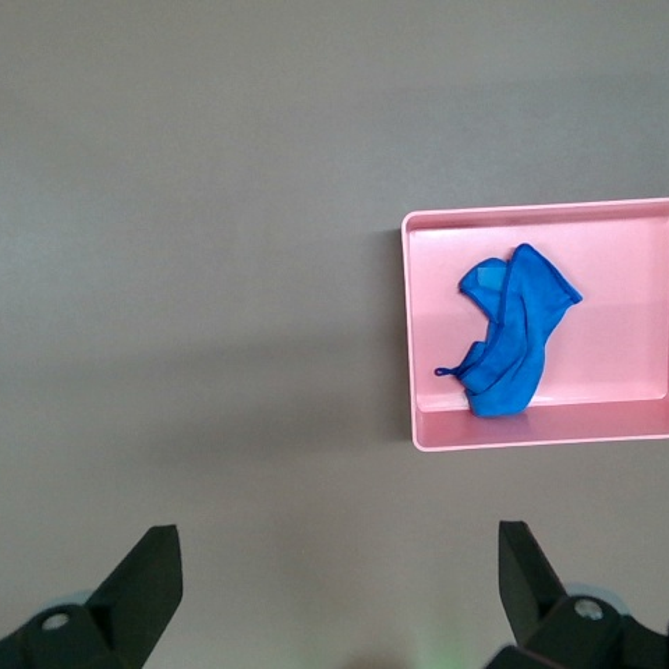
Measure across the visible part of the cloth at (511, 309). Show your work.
Actual size ≈ 17.8 cm
Endpoints: (467, 396), (539, 254)
Apparent size = sqrt((539 - 467)^2 + (396 - 254)^2) = 159 px
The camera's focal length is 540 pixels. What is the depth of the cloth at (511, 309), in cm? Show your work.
Depth = focal length * actual size / apparent size = 540 * 17.8 / 159 = 60.5 cm
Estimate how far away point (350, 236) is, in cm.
61.3
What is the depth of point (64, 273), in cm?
62.7
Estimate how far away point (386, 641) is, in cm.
70.1
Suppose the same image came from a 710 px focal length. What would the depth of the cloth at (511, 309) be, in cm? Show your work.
Depth = focal length * actual size / apparent size = 710 * 17.8 / 159 = 79.5 cm
